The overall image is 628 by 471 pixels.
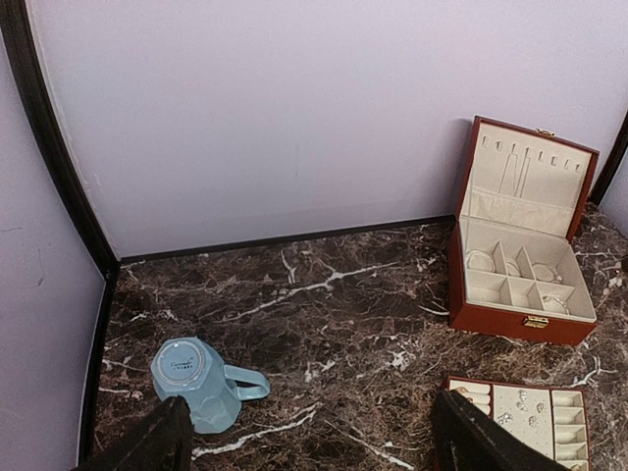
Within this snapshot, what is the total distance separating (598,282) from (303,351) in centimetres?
57.3

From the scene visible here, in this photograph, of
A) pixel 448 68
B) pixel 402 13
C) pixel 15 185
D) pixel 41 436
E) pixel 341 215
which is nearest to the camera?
pixel 41 436

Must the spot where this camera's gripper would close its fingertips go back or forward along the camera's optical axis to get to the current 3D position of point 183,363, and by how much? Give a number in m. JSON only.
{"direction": "forward", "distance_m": 0.190}

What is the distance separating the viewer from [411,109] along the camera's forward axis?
1.529 ft

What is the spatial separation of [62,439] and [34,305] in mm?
177

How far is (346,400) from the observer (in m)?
0.361

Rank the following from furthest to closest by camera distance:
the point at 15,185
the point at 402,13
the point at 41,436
1. the point at 402,13
2. the point at 15,185
3. the point at 41,436

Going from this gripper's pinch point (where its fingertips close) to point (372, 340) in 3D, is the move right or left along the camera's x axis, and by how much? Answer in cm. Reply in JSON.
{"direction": "right", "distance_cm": 8.5}

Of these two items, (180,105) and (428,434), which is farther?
(180,105)

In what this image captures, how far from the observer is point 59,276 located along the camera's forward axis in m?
0.393

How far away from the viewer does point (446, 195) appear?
0.598 metres

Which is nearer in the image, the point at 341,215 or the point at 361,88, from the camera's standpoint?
the point at 361,88

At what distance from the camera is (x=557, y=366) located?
36.6cm

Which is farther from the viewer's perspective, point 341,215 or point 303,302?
point 341,215

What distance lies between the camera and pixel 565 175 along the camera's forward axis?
0.439 m

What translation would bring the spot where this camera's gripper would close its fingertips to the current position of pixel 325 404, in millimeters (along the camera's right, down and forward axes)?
(20, 141, 265)

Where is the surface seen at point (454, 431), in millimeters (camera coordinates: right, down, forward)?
(41, 53, 75)

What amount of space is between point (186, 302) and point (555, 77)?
0.744 metres

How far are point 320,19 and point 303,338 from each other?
410mm

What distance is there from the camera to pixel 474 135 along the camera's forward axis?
45.5 centimetres

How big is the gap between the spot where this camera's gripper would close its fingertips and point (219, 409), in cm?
25.7

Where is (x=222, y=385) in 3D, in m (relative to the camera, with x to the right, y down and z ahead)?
(-0.080, 0.143, 0.297)

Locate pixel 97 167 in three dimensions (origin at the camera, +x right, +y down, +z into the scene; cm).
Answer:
(-31.4, -10.4, 43.4)

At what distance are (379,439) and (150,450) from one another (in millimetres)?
335

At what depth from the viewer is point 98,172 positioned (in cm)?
43.9

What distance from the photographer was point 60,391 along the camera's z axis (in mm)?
331
